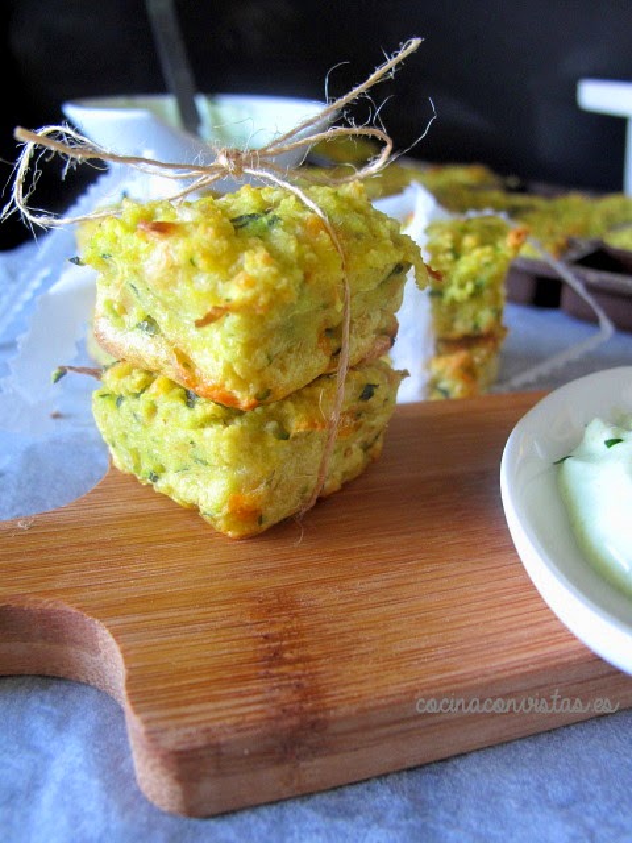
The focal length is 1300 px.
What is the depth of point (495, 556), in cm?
34.2
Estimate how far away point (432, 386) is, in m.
0.47
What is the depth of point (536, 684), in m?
0.30
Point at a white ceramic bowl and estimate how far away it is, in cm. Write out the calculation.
Position in the image: (183, 146)
Endpoints: (65, 115), (325, 125)
Apparent span = sqrt((325 - 65)^2 + (125 - 115)^2) = 260 px
Physical span ≈ 10.5 cm
Depth = focal length * physical span / apparent span = 1300 * 10.5 / 260 = 52.5 cm
